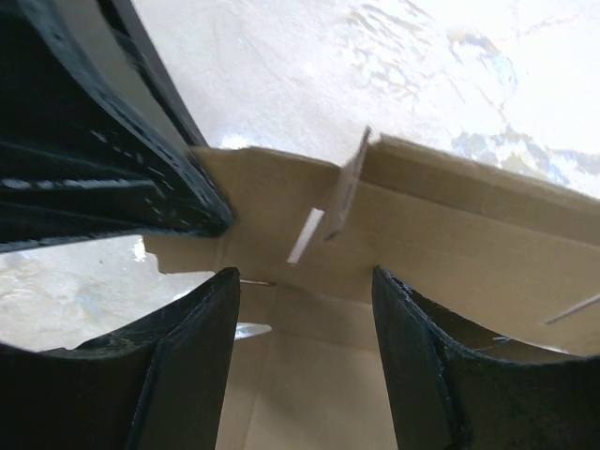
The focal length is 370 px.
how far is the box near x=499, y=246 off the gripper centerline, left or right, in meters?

Probably 0.065 meters right.

